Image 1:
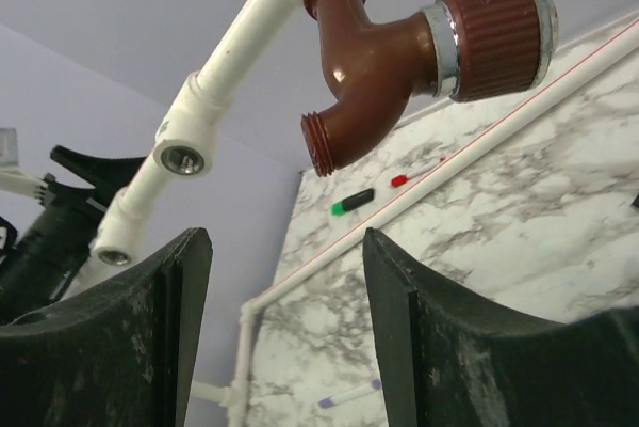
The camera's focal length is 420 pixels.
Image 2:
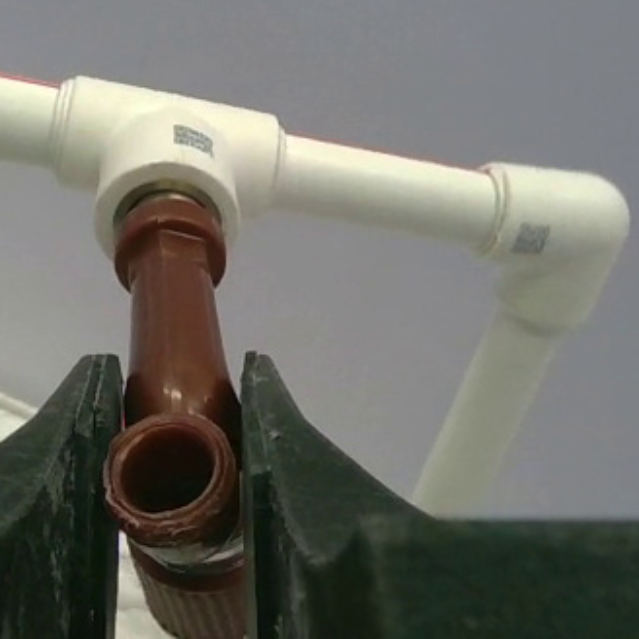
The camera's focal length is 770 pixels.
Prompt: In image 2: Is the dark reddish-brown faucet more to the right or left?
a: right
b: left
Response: b

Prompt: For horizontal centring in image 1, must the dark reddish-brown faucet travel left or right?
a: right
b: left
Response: b

